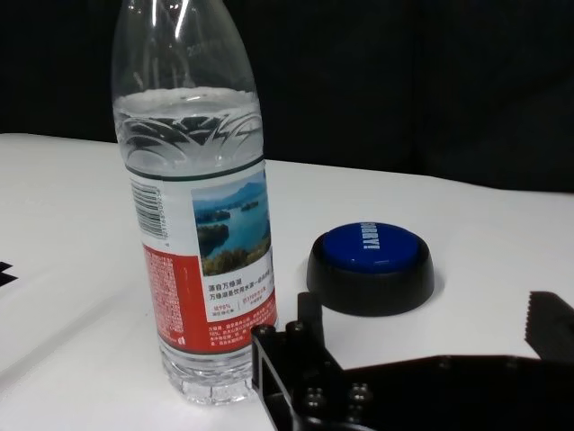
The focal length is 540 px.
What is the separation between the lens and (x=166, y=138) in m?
0.21

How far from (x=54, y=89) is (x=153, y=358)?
0.55 m

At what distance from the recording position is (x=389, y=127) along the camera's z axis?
1.952 ft

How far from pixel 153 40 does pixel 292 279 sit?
22.0 cm

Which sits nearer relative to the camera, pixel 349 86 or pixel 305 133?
pixel 349 86

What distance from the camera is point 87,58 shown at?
2.279 ft

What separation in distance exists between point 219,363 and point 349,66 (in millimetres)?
397

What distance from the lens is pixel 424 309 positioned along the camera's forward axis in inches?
13.70

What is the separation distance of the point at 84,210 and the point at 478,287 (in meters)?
0.37

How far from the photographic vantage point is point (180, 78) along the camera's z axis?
0.21 m

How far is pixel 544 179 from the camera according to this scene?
52.1 cm

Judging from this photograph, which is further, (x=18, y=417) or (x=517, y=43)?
(x=517, y=43)

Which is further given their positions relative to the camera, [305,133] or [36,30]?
[36,30]

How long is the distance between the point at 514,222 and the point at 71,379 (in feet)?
1.19

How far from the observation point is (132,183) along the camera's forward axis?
23.7 centimetres

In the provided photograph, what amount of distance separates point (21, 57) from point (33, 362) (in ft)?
1.81

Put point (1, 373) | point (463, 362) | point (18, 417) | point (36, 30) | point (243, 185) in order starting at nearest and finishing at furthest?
point (463, 362) → point (243, 185) → point (18, 417) → point (1, 373) → point (36, 30)

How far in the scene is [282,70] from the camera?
597 millimetres

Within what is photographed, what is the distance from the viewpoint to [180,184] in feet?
0.73

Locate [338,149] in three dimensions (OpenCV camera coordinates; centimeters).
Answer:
(5.9, -7.5, 62.4)

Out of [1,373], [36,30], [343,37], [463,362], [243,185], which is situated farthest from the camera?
[36,30]

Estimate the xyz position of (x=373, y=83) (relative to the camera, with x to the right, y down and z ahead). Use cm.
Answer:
(9.1, -13.9, 57.5)

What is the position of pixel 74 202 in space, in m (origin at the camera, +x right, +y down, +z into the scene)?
(-0.216, -0.014, 0.562)
